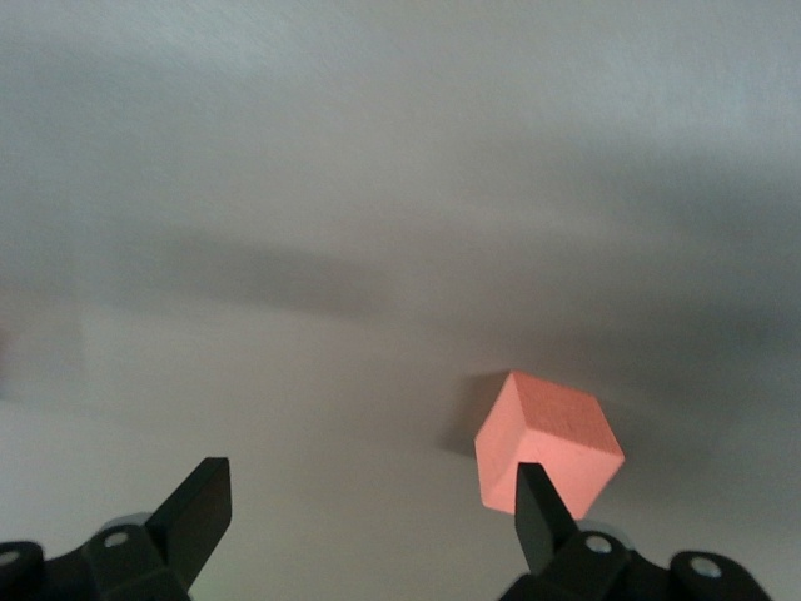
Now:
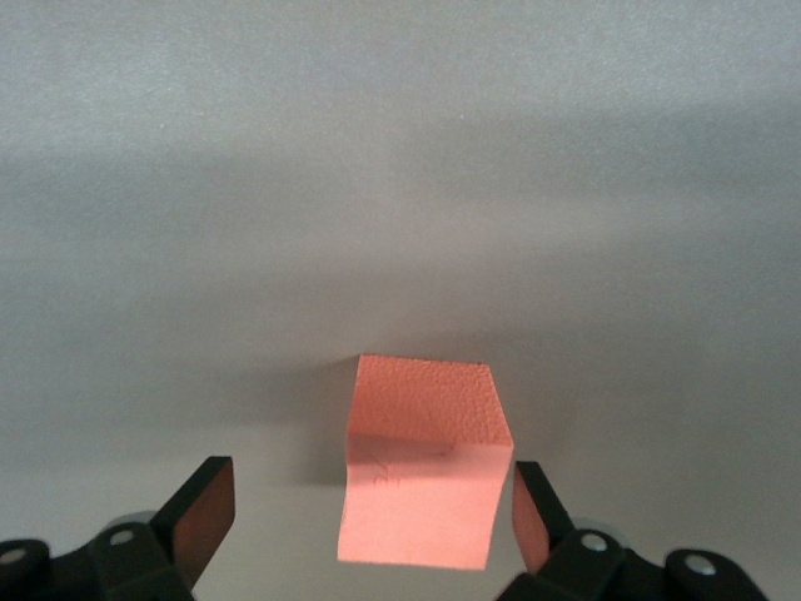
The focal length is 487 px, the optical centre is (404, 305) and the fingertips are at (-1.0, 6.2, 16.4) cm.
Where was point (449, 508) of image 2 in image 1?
[573, 488]
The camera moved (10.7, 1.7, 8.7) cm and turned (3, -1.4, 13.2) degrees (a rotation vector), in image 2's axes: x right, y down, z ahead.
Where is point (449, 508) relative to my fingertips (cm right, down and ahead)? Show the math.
Same point in image 1: (573, 488)
Lens distortion: small
Without the rotation = (573, 488) rotated by (-3, 1.4, -13.2) degrees = (631, 473)
Disparity in x = 631 - 449 = 182 px
Pixels from centre = 631 - 404 = 227 px
Depth = (focal length * move right - pixels from centre * move ahead) / disparity = (487 * 10.7 - 227 * 8.7) / 182 = (5210.9 - 1974.9) / 182 = 3236 / 182 = 17.8 cm
Right of the camera = (x - centre x) * depth / focal length = (449 - 404) * 17.8 / 487 = 1.6 cm
Down from the camera = (y - centre y) * depth / focal length = (508 - 305) * 17.8 / 487 = 7.4 cm
Offset = (right, down, depth) - fingertips = (1.6, 7.4, 17.8) - (-1.0, 6.2, 16.4) = (2.6, 1.2, 1.4) cm
Between the fingers? maybe
